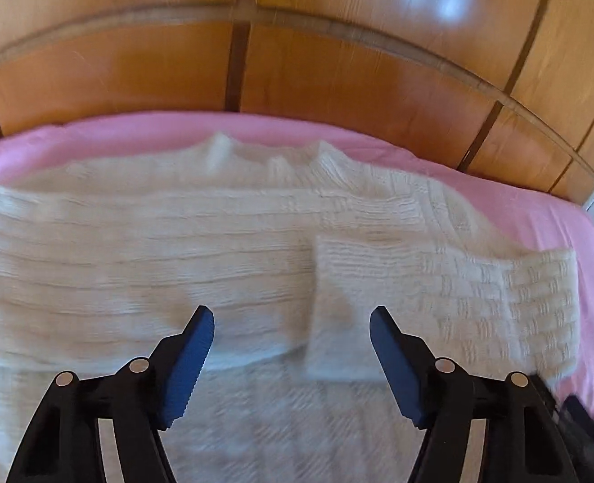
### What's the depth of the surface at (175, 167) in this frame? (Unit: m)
approx. 0.201 m

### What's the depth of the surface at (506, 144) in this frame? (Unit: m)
approx. 0.400 m

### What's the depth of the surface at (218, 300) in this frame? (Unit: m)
approx. 0.145 m

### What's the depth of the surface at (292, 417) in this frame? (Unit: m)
approx. 0.115 m

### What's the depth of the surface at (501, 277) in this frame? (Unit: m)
approx. 0.204 m

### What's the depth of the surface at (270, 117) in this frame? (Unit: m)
approx. 0.322 m

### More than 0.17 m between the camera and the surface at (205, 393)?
no

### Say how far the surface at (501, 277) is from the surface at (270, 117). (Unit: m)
approx. 0.312 m

